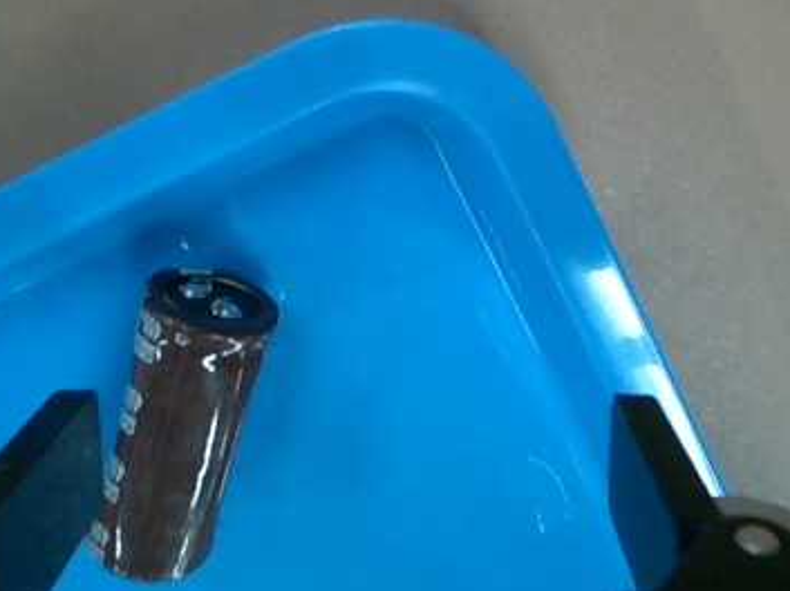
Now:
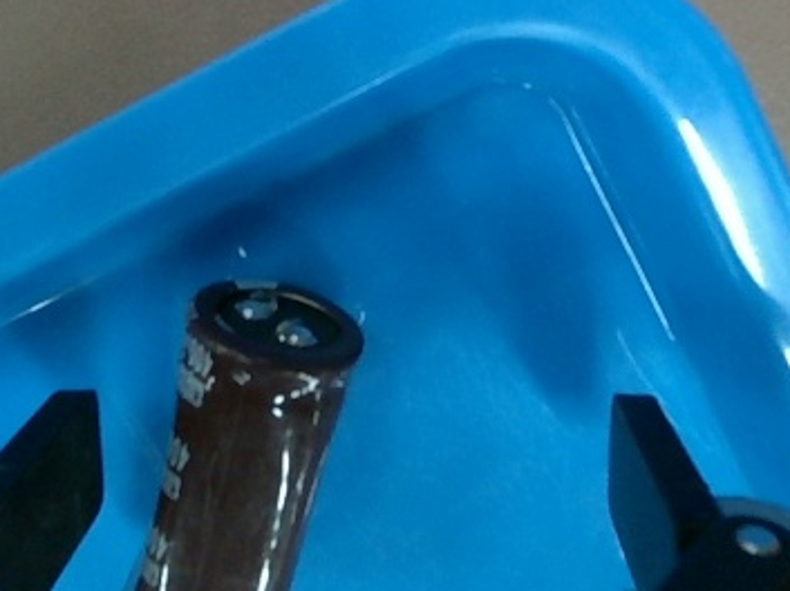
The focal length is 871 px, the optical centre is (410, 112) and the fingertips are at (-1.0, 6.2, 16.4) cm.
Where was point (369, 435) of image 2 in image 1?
[284, 385]
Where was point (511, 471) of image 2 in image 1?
[399, 418]
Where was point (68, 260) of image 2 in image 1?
[43, 255]
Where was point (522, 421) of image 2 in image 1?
[408, 379]
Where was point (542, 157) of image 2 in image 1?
[422, 175]
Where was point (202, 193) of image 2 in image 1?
[154, 201]
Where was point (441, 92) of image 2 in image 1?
[341, 125]
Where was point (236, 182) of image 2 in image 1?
[179, 194]
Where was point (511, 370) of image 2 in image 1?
[398, 338]
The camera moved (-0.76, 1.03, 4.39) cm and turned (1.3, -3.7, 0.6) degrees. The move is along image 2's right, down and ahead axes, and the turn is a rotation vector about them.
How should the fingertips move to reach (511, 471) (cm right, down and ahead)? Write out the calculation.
In image 1: (399, 418)
Lens distortion: small
With the camera's turn undone = (399, 418) rotated by (-1.3, 3.7, -0.6) degrees = (459, 441)
Parallax in x = 459 - 511 = -52 px
Pixels from centre = 459 - 410 = 49 px
Depth = (focal length * move right - pixels from centre * move ahead) / parallax = (871 * (-0.76) - 49 * 4.39) / (-52) = (-661.96 - 215.11) / (-52) = -877.07 / (-52) = 16.9 cm
Right of the camera = (x - centre x) * depth / focal length = (511 - 410) * 16.9 / 871 = 2.0 cm
Down from the camera = (y - centre y) * depth / focal length = (471 - 112) * 16.9 / 871 = 7.0 cm
From the fingertips = (right, down, depth) - fingertips = (2.0, 7.0, 16.9) - (-1.0, 6.2, 16.4) = (3.0, 0.8, 0.5) cm
Between the fingers? maybe
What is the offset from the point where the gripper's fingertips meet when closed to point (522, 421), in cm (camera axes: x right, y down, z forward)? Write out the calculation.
In image 1: (408, 379)
Lens distortion: small
With the camera's turn undone = (408, 379) rotated by (-1.3, 3.7, -0.6) degrees = (467, 401)
Parallax in x = 467 - 522 = -55 px
Pixels from centre = 467 - 410 = 57 px
Depth = (focal length * move right - pixels from centre * move ahead) / parallax = (871 * (-0.76) - 57 * 4.39) / (-55) = (-661.96 - 250.23) / (-55) = -912.19 / (-55) = 16.6 cm
Right of the camera = (x - centre x) * depth / focal length = (522 - 410) * 16.6 / 871 = 2.1 cm
Down from the camera = (y - centre y) * depth / focal length = (421 - 112) * 16.6 / 871 = 5.9 cm
From the fingertips = (right, down, depth) - fingertips = (2.1, 5.9, 16.6) - (-1.0, 6.2, 16.4) = (3.1, -0.3, 0.2) cm
Between the fingers? maybe
